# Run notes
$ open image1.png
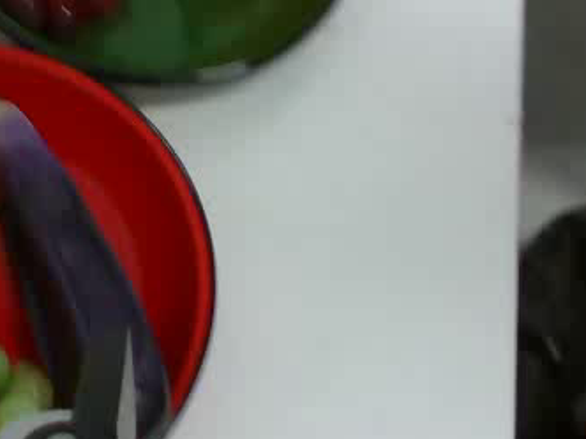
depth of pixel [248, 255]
51.9 cm

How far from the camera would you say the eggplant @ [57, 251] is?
45.3 cm

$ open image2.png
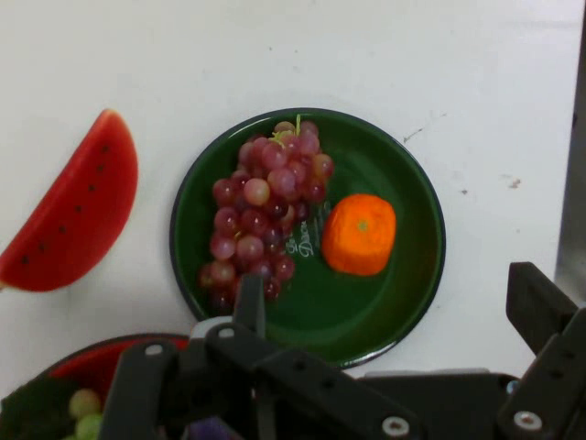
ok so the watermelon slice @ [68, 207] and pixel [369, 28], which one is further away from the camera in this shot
pixel [369, 28]

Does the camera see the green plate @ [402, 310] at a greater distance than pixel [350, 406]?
yes

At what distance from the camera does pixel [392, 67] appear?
54.6 cm

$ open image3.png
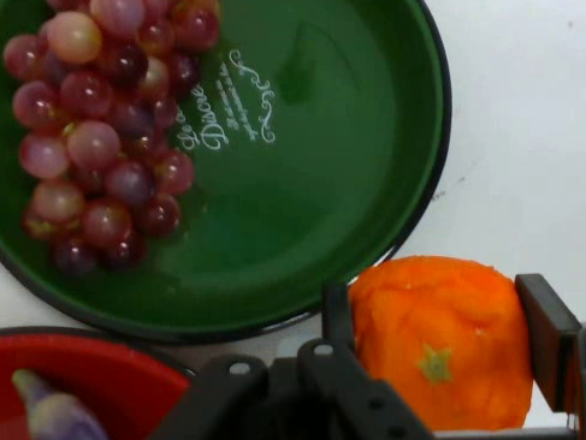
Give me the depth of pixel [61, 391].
30.8 cm

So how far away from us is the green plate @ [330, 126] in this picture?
35.3 cm

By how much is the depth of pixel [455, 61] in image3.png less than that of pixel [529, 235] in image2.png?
12.4 cm

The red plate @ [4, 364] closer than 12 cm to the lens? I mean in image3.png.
no

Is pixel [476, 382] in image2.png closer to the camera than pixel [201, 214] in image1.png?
yes

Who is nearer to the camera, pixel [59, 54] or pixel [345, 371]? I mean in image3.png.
pixel [345, 371]

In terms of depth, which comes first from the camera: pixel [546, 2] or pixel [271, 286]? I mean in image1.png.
pixel [271, 286]

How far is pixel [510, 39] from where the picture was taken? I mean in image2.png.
56.2 cm

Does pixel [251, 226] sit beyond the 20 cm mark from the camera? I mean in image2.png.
yes

